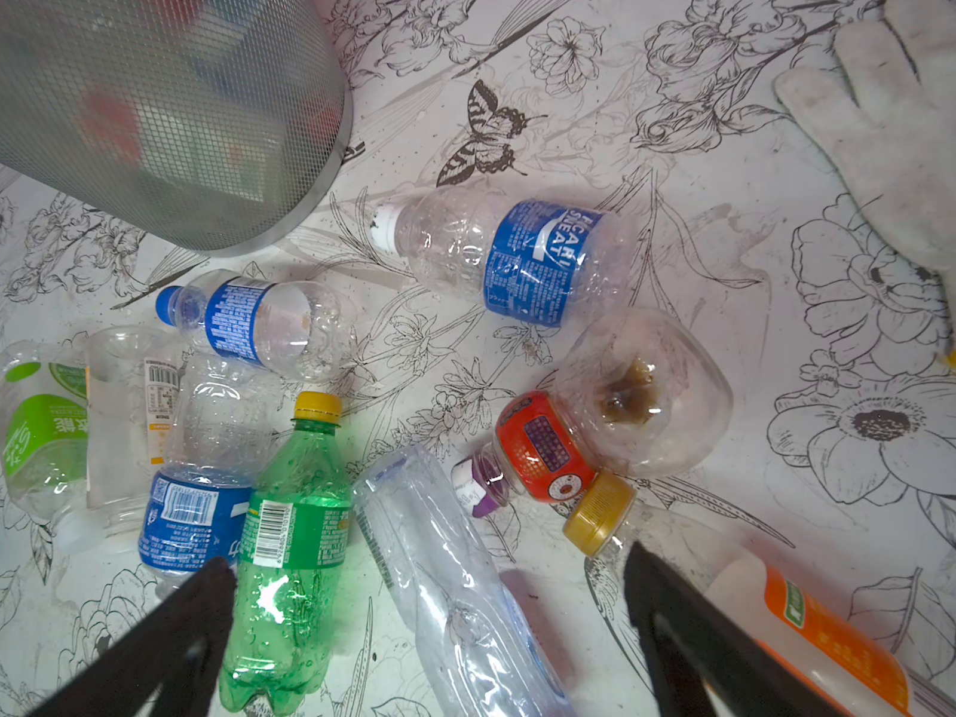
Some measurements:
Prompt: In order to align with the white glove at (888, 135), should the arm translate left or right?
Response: right

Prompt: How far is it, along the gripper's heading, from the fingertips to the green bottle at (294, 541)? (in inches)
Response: 3.6 inches

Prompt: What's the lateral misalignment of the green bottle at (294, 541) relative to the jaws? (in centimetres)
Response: left 7.6 centimetres

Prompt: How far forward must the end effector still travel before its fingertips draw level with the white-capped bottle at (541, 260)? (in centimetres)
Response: 14.8 centimetres

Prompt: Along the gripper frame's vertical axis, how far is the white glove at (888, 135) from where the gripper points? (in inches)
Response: up 3.5 inches

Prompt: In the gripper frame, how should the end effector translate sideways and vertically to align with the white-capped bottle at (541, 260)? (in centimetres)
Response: right 5.7 centimetres, then up 3.3 centimetres

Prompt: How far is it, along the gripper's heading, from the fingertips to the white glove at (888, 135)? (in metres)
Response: 0.198 metres

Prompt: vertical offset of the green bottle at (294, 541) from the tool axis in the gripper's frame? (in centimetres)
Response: down 9.9 centimetres

